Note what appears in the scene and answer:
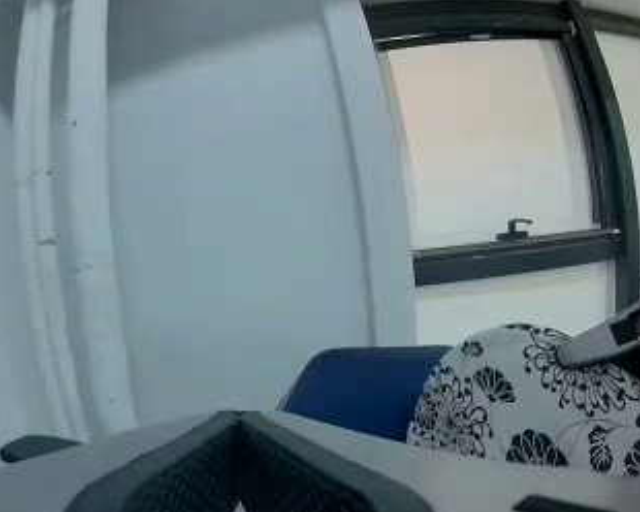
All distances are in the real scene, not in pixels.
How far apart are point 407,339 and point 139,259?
669 mm

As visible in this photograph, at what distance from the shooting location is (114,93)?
26.30 inches

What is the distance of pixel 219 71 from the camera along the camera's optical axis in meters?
0.673

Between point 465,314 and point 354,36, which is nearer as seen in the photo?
point 354,36

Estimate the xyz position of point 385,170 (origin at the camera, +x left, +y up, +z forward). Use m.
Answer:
(-0.145, 0.185, 0.689)

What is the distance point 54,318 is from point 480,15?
1532mm

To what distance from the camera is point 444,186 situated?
1023 mm

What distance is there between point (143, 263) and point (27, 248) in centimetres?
28.0

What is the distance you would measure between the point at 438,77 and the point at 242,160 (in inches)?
30.18

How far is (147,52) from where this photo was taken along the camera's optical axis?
665 millimetres

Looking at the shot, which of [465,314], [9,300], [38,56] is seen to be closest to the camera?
[38,56]

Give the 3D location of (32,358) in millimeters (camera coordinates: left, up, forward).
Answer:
(817, -309, 631)

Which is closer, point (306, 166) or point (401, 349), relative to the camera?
point (401, 349)

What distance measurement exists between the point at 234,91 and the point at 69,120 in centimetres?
38.1

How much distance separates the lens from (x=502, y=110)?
39.66 inches

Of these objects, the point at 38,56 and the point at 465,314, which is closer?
the point at 38,56

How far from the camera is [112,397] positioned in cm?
48.9

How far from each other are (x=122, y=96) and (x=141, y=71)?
85 mm

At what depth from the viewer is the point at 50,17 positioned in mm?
452

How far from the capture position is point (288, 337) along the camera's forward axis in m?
0.705

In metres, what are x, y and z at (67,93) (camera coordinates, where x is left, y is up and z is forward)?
(0.515, 0.362, 0.478)

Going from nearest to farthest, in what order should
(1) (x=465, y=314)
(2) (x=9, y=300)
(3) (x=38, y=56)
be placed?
(3) (x=38, y=56), (2) (x=9, y=300), (1) (x=465, y=314)

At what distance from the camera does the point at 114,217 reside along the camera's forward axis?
68.2 centimetres
